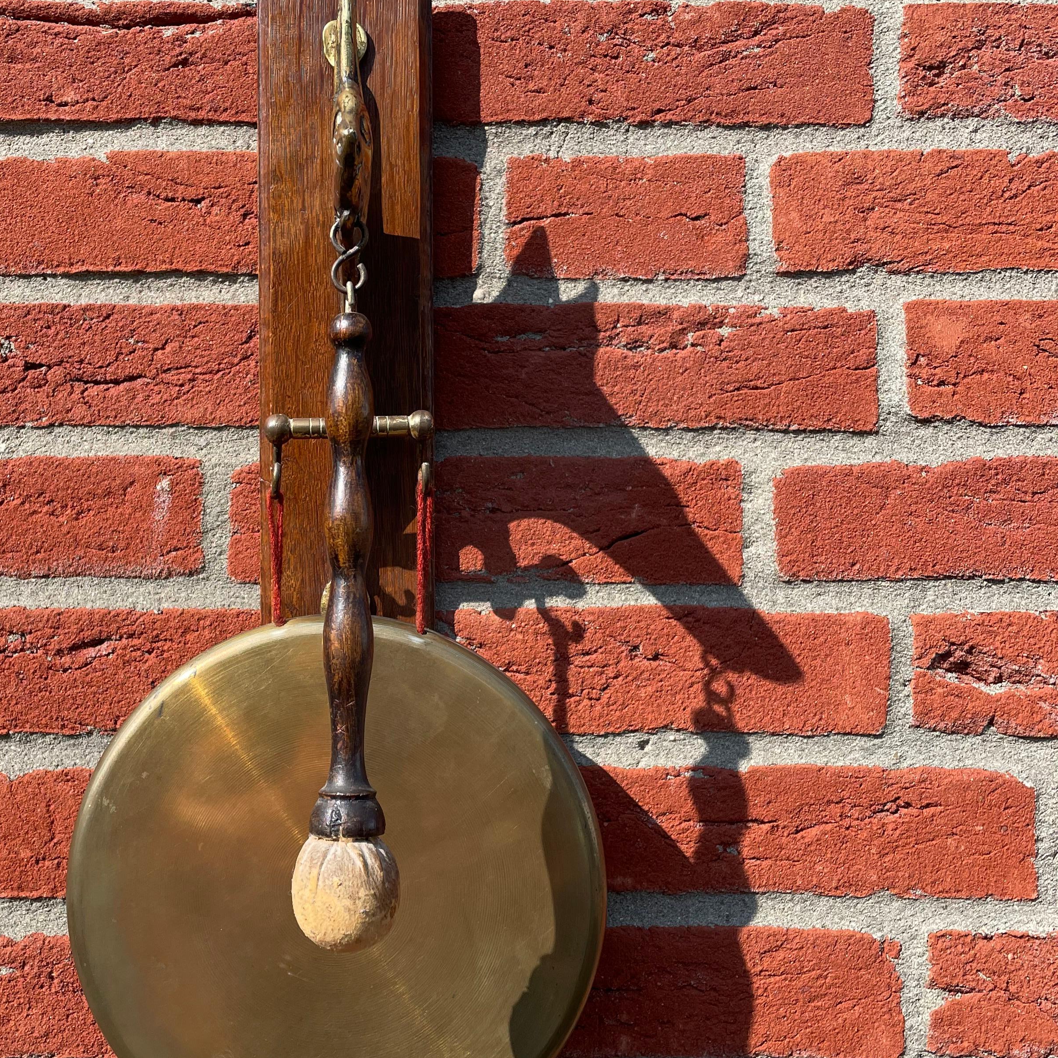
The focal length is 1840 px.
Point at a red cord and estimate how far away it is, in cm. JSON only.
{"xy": [423, 557], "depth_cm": 70.0}
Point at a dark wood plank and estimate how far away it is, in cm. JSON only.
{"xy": [311, 251], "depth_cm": 72.0}
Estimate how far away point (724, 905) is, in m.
0.734
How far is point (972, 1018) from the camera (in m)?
0.729
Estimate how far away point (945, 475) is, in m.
0.737
